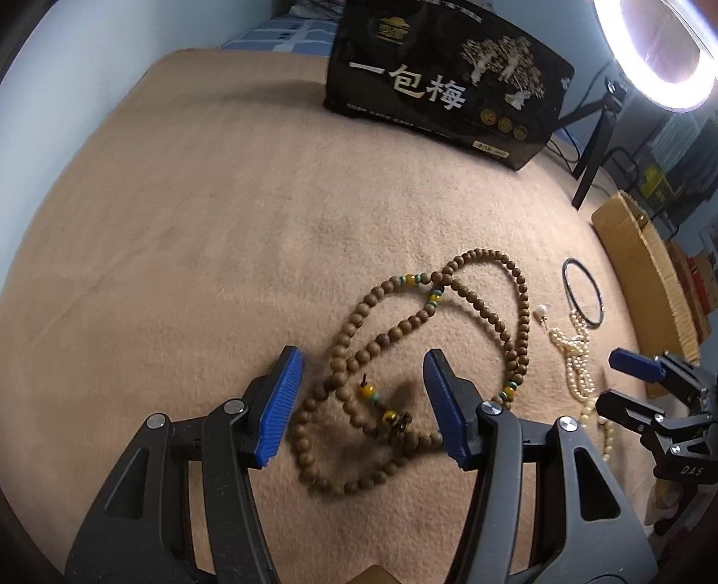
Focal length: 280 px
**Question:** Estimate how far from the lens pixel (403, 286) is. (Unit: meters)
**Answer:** 0.148

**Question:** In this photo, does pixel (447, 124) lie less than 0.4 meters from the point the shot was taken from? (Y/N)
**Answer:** Y

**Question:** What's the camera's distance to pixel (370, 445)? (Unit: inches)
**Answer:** 4.2

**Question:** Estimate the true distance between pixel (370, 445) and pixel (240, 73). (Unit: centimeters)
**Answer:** 37.1

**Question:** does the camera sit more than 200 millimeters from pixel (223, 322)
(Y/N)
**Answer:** N

